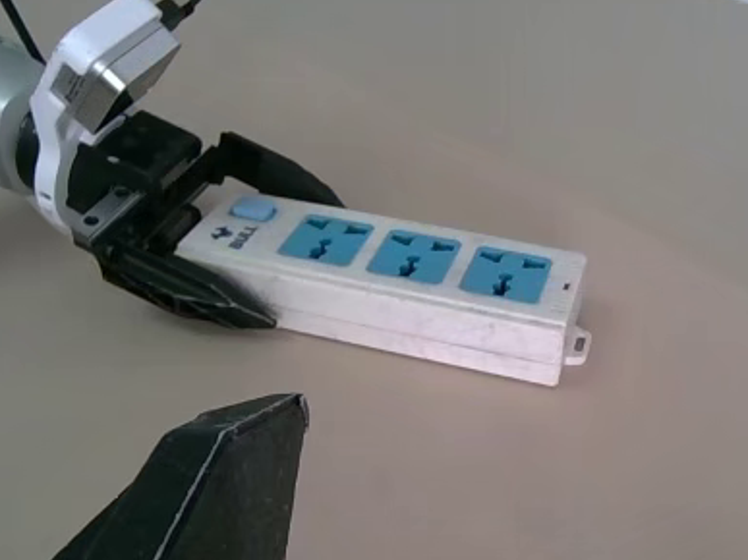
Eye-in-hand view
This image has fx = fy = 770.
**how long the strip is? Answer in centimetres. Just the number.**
17.3

